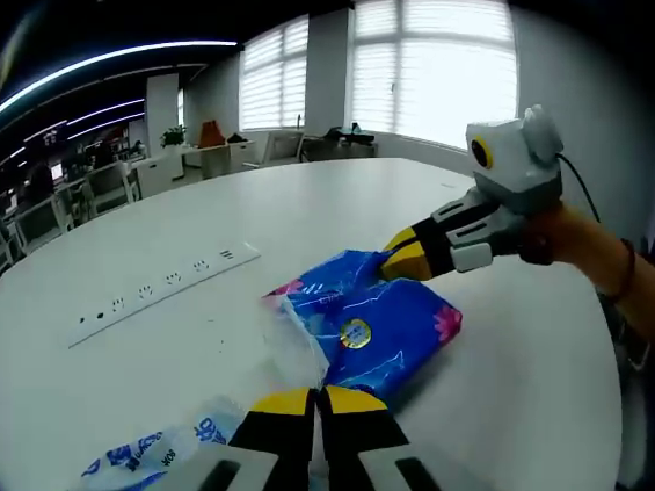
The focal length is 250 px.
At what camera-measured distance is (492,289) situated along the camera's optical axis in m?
0.29

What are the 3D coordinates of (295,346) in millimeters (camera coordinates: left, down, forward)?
(17, 52, 120)

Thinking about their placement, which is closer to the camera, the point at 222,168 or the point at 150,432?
the point at 150,432

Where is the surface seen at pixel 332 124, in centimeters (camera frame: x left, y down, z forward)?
(-5.4, -137.4, 254.9)

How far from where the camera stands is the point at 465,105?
61.81 inches

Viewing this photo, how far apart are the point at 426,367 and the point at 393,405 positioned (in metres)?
0.05

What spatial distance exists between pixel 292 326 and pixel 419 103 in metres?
2.35

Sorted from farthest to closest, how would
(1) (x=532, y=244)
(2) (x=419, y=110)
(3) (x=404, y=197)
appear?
(2) (x=419, y=110) > (3) (x=404, y=197) > (1) (x=532, y=244)

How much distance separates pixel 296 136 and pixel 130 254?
7.997ft

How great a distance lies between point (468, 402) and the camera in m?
0.14

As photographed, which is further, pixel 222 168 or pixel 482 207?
pixel 222 168

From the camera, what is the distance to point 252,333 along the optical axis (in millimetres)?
207

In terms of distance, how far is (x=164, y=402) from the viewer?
0.423 feet

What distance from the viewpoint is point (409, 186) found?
803 millimetres

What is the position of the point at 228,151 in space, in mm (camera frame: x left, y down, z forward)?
(1293, -1279, 2919)

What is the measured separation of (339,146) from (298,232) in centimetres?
195.5

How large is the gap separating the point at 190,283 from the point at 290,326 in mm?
203

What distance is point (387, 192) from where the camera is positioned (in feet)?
2.25

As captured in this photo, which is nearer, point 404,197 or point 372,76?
point 404,197

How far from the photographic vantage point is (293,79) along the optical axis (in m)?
2.83

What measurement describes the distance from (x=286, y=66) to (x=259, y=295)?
12.298ft

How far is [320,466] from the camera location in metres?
0.10

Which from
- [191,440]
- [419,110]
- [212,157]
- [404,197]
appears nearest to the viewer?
[191,440]
